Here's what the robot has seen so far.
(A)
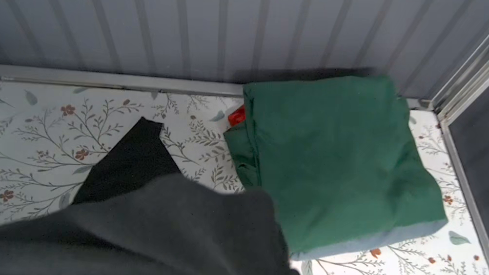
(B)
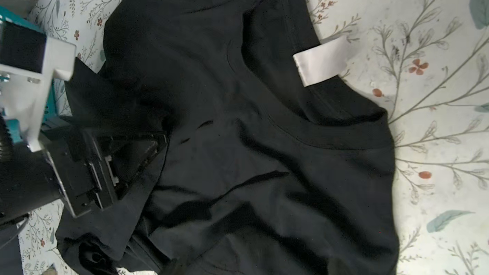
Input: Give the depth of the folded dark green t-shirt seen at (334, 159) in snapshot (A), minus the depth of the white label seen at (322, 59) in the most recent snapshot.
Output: 7.8 inches
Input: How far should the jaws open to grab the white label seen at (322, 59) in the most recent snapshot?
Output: 1.2 inches
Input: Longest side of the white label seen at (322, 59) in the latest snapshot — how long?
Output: 2.1 inches
